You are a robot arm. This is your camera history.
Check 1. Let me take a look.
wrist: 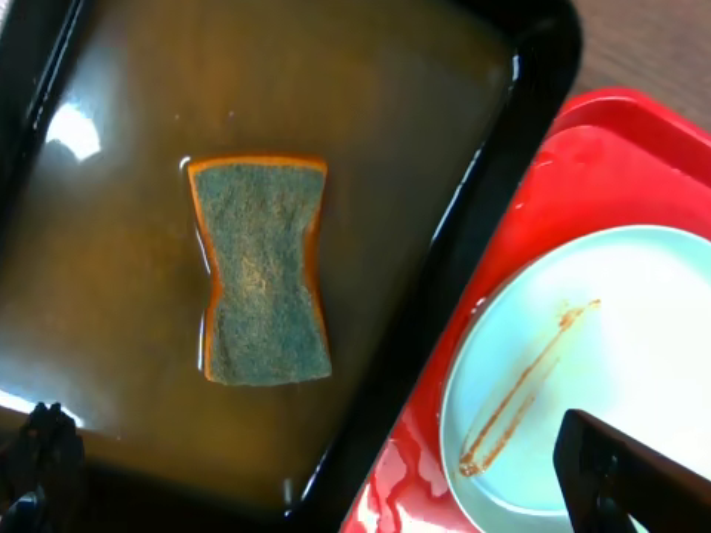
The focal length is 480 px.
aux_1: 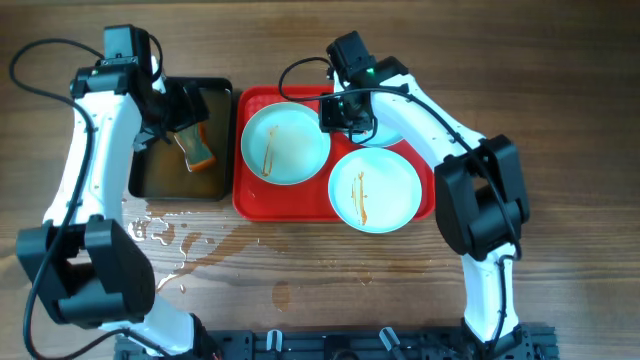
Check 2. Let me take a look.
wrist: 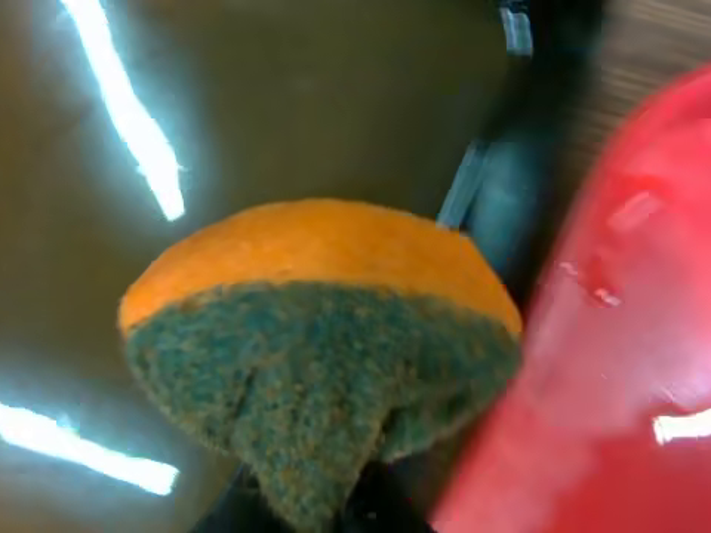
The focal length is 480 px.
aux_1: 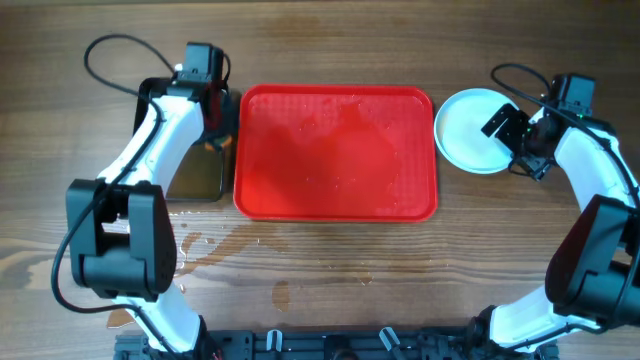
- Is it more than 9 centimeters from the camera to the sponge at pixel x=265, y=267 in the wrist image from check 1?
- yes
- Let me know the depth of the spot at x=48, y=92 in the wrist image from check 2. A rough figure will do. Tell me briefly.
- 14 centimeters from the camera.
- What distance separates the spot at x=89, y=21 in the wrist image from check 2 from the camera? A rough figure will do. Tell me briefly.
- I'd estimate 14 centimeters.
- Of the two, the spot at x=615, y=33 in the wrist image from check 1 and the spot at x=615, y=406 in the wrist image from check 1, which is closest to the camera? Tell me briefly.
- The spot at x=615, y=33 in the wrist image from check 1, it seems.
